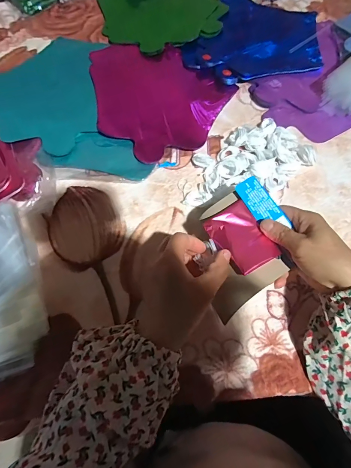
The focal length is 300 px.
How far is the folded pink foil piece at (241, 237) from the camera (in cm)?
34.3
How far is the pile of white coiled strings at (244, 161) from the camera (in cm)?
43.8
